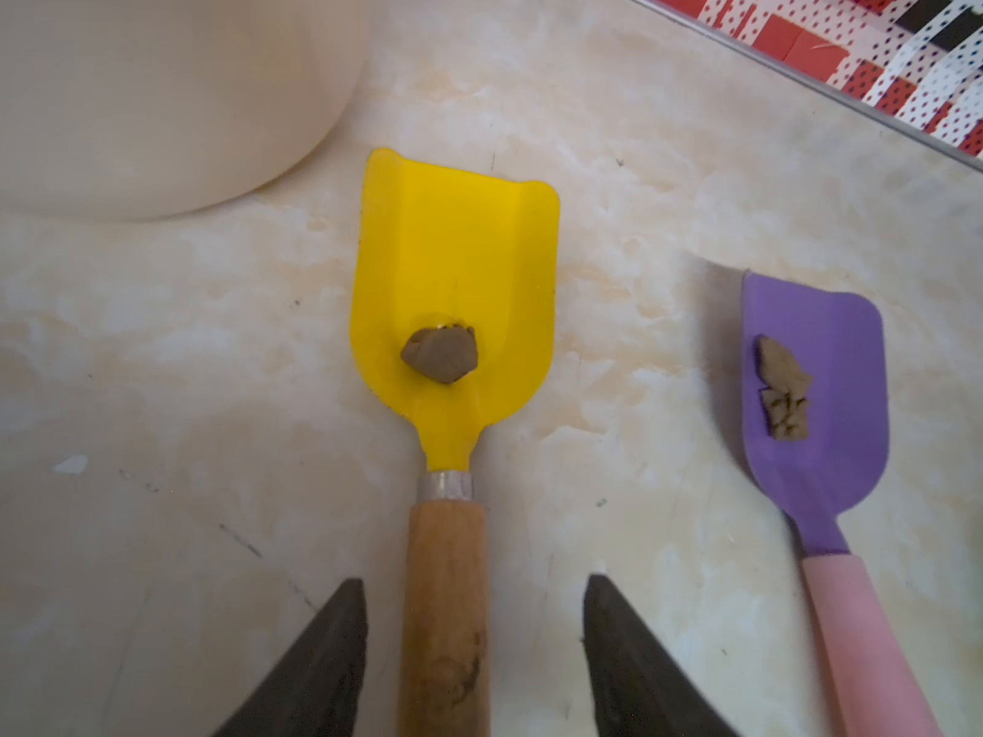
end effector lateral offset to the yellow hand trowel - left 0.2 in
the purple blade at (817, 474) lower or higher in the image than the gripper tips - higher
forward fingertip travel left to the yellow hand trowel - 3.3 in
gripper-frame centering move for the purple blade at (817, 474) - right 5.3 in, then down 0.8 in
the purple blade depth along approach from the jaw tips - 2.5 in
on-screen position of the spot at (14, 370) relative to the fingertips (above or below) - above
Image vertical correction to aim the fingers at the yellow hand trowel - up
